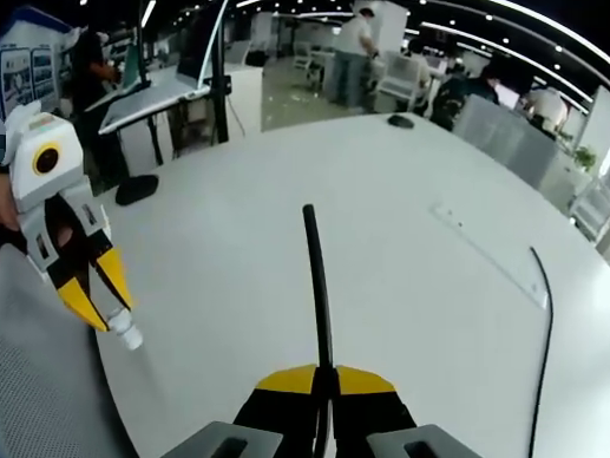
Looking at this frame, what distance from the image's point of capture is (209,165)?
49.2 cm

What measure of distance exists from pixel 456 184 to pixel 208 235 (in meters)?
0.556

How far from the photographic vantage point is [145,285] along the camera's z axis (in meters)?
0.278

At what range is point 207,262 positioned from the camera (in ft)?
1.031

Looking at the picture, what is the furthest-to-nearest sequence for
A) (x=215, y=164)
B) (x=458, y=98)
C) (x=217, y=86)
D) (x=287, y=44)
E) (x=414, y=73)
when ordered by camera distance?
(x=287, y=44) > (x=414, y=73) > (x=458, y=98) > (x=217, y=86) > (x=215, y=164)

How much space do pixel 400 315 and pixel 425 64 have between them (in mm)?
3040

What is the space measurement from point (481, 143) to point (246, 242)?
967mm

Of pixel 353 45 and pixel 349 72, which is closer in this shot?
pixel 353 45

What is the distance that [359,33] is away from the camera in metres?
2.397

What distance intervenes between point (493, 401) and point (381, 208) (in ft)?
1.169

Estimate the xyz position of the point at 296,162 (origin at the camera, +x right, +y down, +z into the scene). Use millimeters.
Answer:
(-18, -141, 516)

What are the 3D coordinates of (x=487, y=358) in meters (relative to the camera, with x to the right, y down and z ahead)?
(0.234, 0.163, 0.224)

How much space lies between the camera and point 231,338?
0.243 meters

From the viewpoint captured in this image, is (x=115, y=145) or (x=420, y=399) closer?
(x=420, y=399)

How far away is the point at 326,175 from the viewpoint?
488mm

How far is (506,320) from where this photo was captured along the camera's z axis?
26.3cm

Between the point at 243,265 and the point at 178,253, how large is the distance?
0.101m

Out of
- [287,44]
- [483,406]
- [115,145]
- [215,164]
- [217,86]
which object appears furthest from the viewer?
[287,44]

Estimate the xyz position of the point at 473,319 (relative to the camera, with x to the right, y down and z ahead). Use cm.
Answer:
(23.0, 12.1, 26.8)

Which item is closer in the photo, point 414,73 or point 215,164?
point 215,164

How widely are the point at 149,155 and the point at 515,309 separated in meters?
1.980

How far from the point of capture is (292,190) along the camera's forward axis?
442 millimetres

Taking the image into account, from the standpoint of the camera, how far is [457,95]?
1.773m
